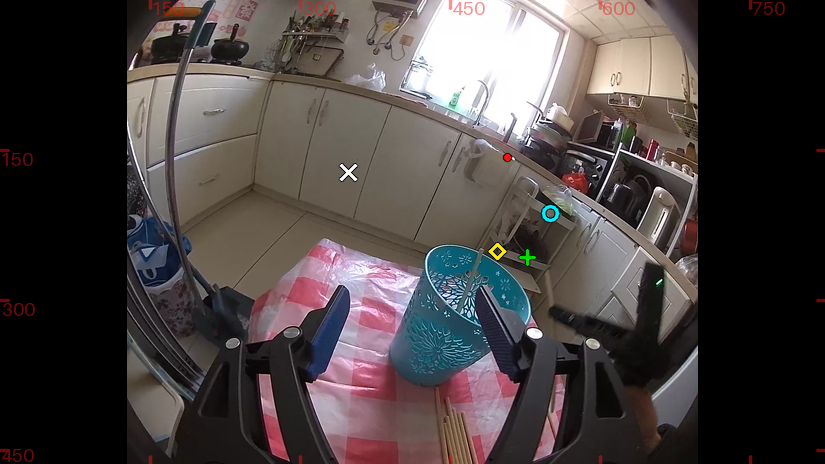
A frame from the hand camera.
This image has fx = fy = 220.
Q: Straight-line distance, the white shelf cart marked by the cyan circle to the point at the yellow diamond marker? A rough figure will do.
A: 342 millimeters
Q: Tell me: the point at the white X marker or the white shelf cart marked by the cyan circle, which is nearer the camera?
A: the white shelf cart marked by the cyan circle
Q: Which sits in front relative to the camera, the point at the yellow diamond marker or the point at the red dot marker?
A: the point at the red dot marker
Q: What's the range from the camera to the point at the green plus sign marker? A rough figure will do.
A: 1035 millimeters
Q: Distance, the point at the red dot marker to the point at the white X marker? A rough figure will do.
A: 806 millimeters
